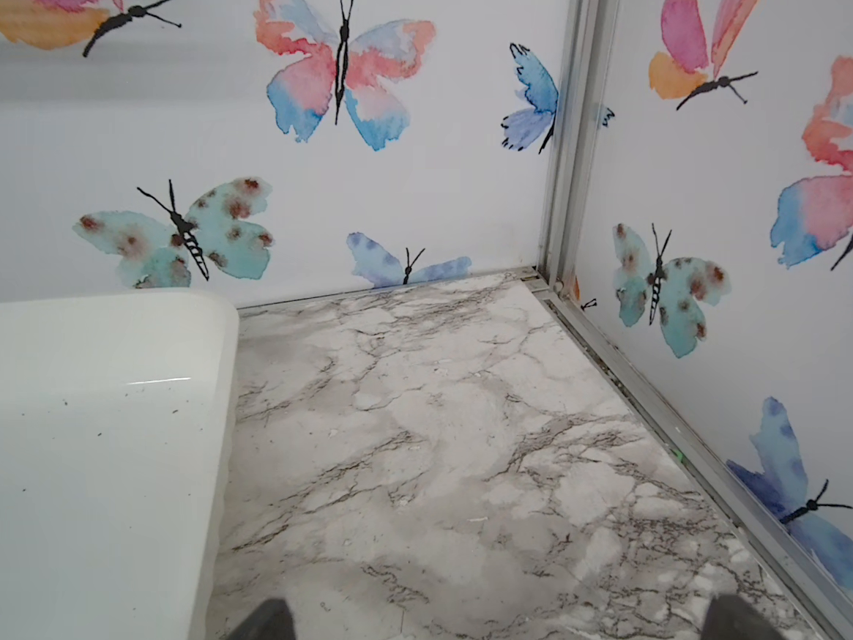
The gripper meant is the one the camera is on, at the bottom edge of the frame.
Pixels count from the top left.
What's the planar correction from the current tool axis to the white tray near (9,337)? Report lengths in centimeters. You'd move 31.6 centimeters to the left and 5.0 centimeters down.
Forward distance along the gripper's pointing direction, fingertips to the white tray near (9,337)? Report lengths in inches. The white tray near (9,337): 8.9 inches.
